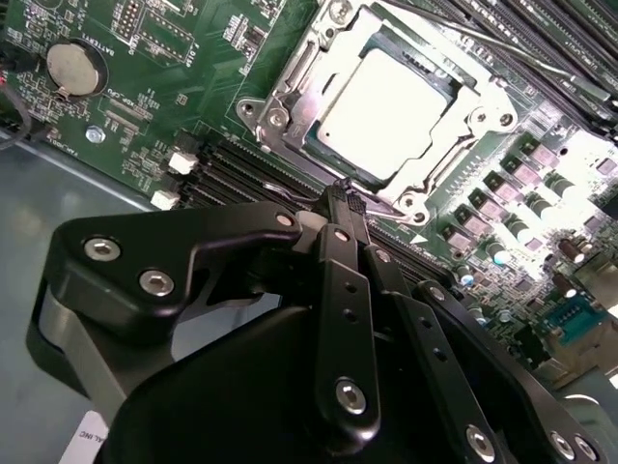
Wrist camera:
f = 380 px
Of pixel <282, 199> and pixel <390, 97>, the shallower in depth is pixel <390, 97>.
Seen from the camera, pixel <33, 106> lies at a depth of 0.163 meters.
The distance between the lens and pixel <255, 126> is 0.163 meters.
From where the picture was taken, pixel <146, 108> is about 0.163 meters away.
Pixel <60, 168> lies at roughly 0.170 meters from the camera.
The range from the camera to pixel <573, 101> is 0.153 meters.
